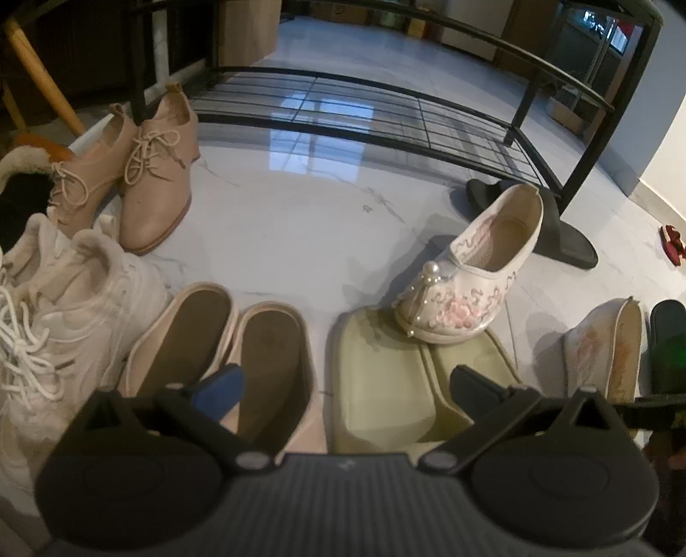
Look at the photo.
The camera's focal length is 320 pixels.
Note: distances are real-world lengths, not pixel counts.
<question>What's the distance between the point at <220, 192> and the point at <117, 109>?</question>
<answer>It comes to 201 mm.</answer>
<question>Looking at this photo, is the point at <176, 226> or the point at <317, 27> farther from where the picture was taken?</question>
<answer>The point at <317, 27> sits farther back.</answer>
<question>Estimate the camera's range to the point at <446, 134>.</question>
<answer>638 mm or so.</answer>
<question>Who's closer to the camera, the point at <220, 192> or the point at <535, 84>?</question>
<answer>Looks like the point at <220, 192>.</answer>
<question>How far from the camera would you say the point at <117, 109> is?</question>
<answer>I'd estimate 284 mm.</answer>
